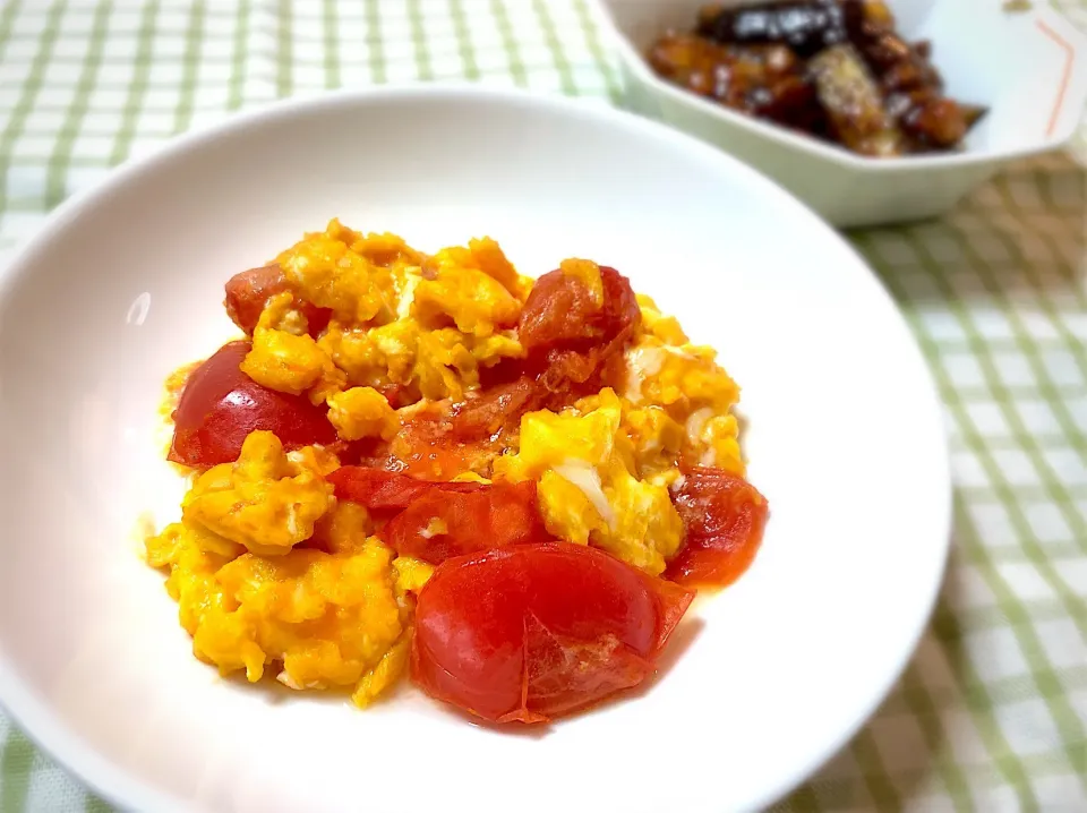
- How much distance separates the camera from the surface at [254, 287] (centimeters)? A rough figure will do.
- 29 centimetres
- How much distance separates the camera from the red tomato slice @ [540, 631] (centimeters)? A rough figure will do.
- 24 centimetres
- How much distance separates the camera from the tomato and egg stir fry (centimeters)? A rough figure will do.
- 28 centimetres
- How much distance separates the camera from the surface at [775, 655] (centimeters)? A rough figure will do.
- 25 centimetres
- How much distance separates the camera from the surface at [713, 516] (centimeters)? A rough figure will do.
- 28 centimetres
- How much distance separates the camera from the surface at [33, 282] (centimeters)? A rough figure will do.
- 28 centimetres
